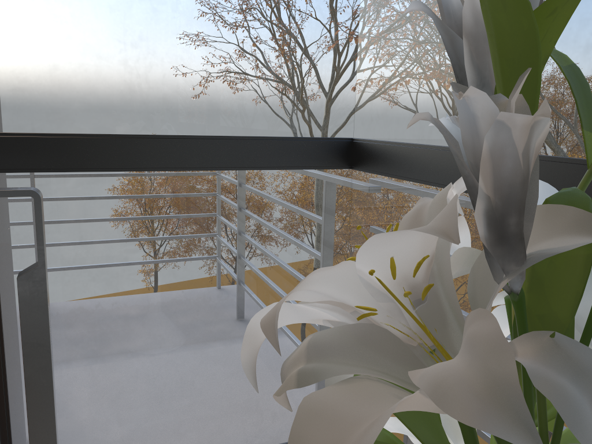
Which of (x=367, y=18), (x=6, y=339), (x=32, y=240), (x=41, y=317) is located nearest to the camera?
(x=41, y=317)

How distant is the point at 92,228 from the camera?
3.42m

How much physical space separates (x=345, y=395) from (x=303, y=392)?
6568mm

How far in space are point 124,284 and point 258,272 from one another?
356 centimetres

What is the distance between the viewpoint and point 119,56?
3.53m

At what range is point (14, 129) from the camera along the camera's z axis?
10.6 ft

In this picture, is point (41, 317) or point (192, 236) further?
point (192, 236)

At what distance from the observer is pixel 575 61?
2.88 meters

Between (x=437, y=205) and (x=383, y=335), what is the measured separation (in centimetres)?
9

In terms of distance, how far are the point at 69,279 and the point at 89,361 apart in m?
3.02

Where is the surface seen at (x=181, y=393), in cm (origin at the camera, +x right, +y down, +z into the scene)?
(-130, 201, 582)

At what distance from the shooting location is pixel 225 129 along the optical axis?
12.9ft

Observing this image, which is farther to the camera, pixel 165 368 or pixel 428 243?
pixel 165 368

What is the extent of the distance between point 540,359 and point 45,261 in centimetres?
99

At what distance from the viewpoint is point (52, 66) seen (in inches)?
129

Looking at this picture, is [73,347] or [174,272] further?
[73,347]

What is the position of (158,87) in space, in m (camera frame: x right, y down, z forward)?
(-1.00, -0.94, 3.74)

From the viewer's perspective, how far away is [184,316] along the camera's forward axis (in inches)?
265

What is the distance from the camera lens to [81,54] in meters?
3.37

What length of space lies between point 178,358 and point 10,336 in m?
1.91

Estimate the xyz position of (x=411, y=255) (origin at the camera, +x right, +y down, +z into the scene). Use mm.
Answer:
(71, 24, 313)

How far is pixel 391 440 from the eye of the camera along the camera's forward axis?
1.41 feet

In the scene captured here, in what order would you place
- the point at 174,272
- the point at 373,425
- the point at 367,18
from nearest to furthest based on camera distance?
the point at 373,425
the point at 174,272
the point at 367,18
